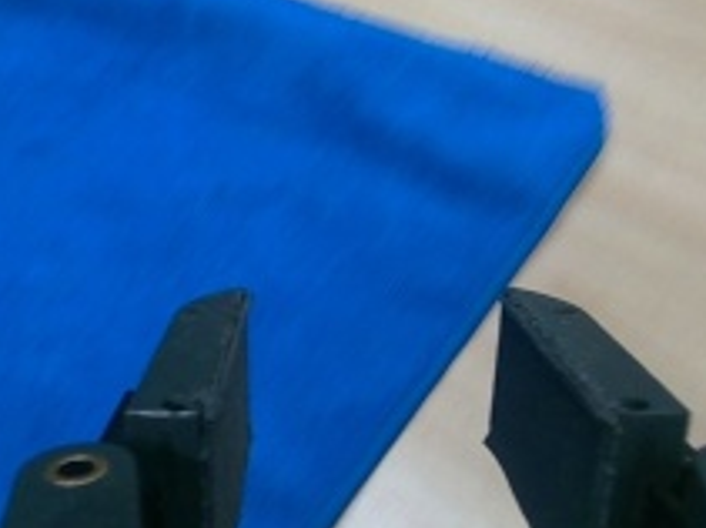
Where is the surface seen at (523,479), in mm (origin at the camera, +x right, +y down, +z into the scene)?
(20, 26, 87)

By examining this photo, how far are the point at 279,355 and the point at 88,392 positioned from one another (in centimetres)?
5.3

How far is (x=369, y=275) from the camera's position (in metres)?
0.216

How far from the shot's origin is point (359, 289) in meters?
0.214

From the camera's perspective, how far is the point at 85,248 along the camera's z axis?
218mm

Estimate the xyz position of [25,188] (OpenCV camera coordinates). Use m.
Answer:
(-0.106, -0.024, 0.231)

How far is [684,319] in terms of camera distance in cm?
21.4

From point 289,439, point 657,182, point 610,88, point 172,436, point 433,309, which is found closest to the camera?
point 172,436

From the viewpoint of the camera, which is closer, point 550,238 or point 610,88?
point 550,238

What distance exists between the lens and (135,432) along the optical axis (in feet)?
0.226

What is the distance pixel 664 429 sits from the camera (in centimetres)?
6.9

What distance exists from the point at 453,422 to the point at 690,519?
0.131 meters

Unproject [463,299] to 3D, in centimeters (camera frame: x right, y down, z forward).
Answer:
(3.2, 1.0, 21.4)

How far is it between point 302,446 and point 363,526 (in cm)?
2.5

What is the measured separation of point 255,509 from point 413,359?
0.059 m

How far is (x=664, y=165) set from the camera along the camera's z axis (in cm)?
24.7

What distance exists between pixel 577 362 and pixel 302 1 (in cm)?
23.9

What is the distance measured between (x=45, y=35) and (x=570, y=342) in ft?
0.831

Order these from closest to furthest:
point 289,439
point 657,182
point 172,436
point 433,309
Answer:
point 172,436 → point 289,439 → point 433,309 → point 657,182

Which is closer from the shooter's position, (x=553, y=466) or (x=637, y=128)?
(x=553, y=466)

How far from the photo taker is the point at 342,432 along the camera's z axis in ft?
0.622

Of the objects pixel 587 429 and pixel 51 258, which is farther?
pixel 51 258

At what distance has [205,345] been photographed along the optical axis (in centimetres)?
8.3
